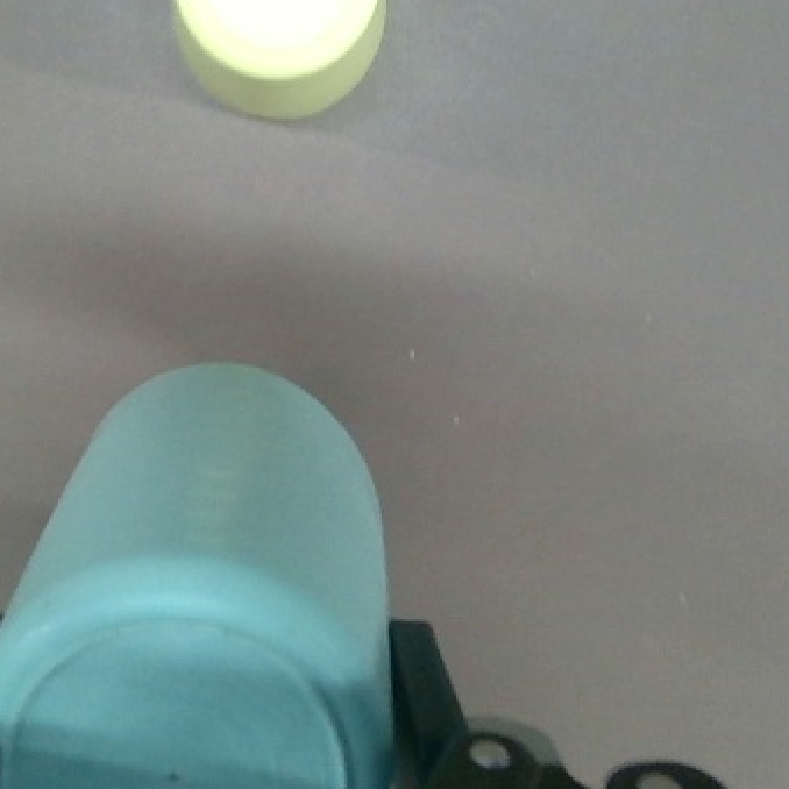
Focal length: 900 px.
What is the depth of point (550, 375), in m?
0.35
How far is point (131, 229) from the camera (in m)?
0.34
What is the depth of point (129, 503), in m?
0.14
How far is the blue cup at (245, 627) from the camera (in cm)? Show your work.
Physical size ≈ 5.2 cm
Opposite edges: (1, 627), (385, 627)
Apparent size = 385 − 1 = 384 px
Depth = focal length × physical size ÷ apparent size = 900 × 5.2 ÷ 384 = 12.2 cm
